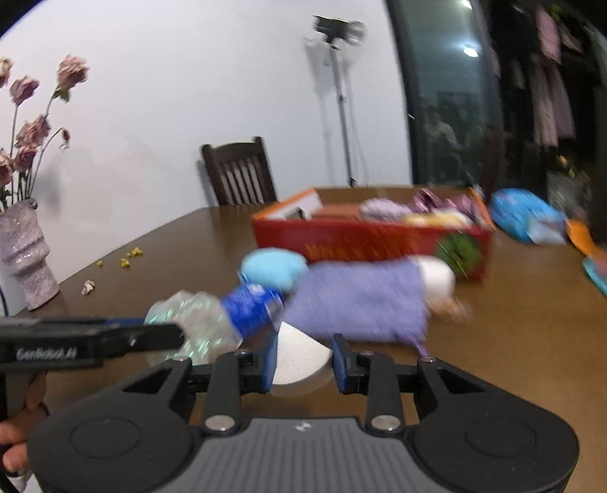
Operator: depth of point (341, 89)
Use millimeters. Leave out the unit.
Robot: 1579
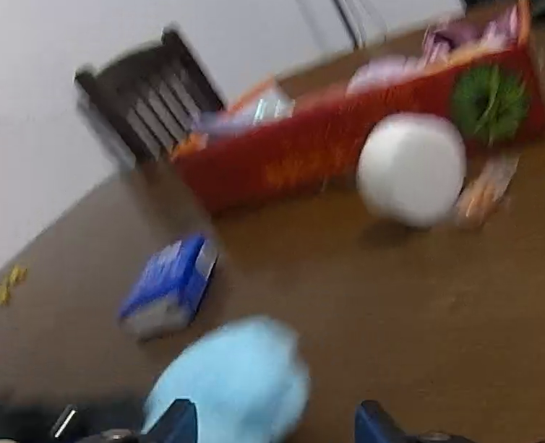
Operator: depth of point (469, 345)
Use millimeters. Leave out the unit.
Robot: 213
